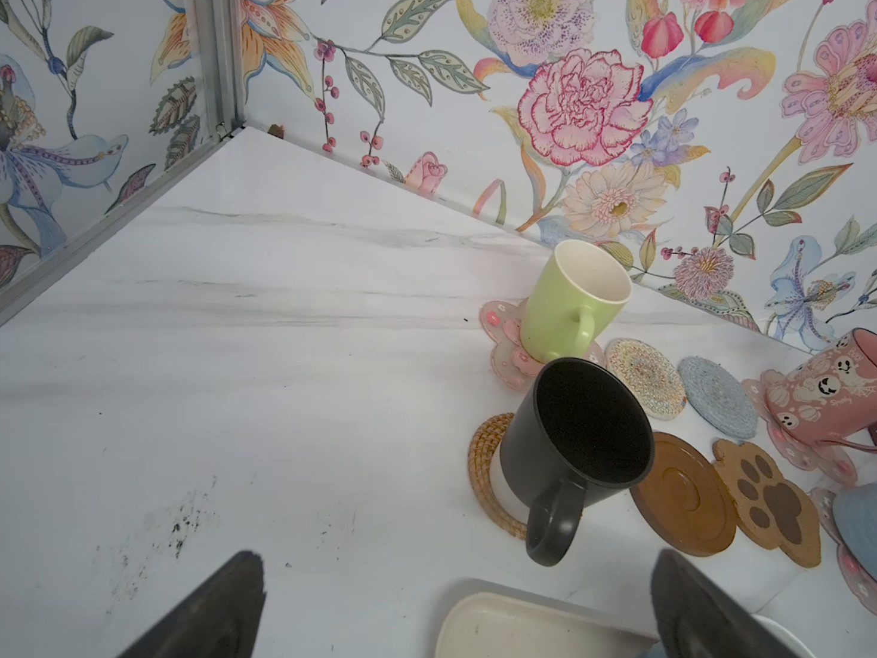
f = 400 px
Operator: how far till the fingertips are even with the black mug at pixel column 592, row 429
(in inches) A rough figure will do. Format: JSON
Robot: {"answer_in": 7}
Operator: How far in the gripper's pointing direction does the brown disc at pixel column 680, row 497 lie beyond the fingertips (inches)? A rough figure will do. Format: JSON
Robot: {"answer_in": 8}
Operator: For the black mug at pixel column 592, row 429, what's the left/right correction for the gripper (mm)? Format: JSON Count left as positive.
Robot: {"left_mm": -106}
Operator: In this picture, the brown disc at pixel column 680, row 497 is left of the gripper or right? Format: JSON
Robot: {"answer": "right"}
